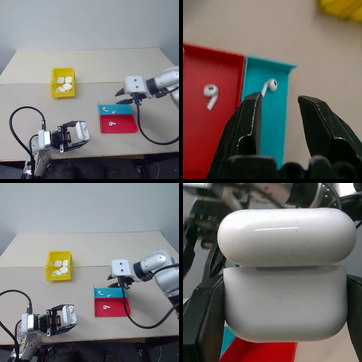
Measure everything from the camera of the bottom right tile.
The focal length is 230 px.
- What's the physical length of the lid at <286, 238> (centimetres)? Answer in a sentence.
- The estimated length of the lid at <286, 238> is 4.9 centimetres.
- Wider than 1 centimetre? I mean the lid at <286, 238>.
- Yep
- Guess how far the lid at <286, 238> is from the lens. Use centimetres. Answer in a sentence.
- The lid at <286, 238> is at a depth of 7.6 centimetres.
